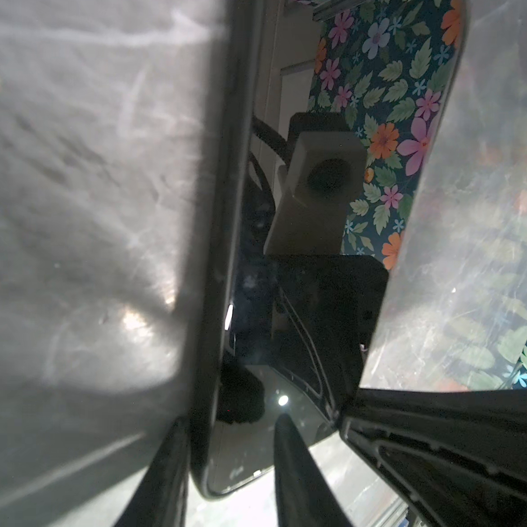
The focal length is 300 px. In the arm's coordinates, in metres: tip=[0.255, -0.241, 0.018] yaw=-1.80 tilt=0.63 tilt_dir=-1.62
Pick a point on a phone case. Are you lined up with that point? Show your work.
Phone case: pixel (217, 267)
Going straight down, the gripper lands at: (231, 432)
Offset right in the image ≈ 0.000 m
Offset up in the image ≈ 0.050 m
Image right, in the arm's axes = (cos(yaw), sin(yaw)) = (cos(-1.80), sin(-1.80)) = (-0.227, -0.974)
Image up, in the arm's axes = (-sin(yaw), cos(yaw)) = (0.974, -0.227)
Move = offset right × image right + offset up × image up = 0.000 × (-0.227, -0.974) + 0.050 × (0.974, -0.227) = (0.049, -0.011) m
Goal = tip + move = (0.255, -0.241) + (0.049, -0.011) = (0.304, -0.252) m
Distance to move = √(0.049² + (-0.011)²) = 0.050 m
Lined up (within 0.02 m)? 0.050 ≥ 0.02, so no
